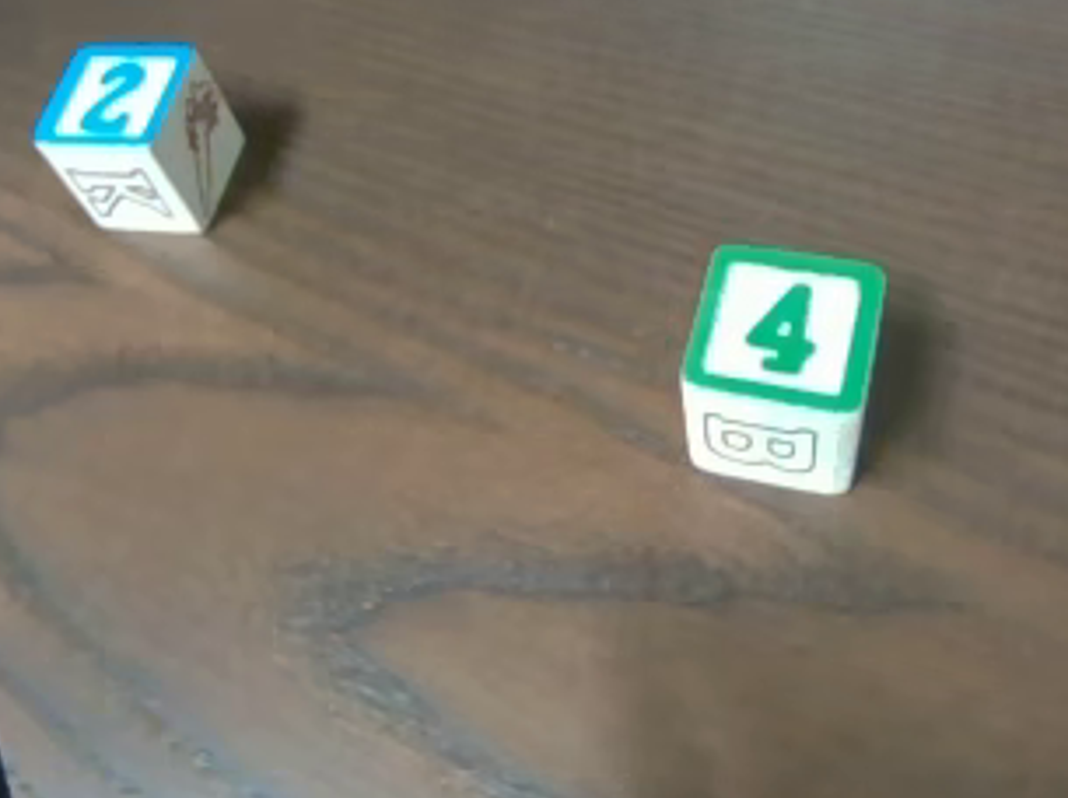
The span of the block seen at (782, 344) from edge to edge is 1 inch.
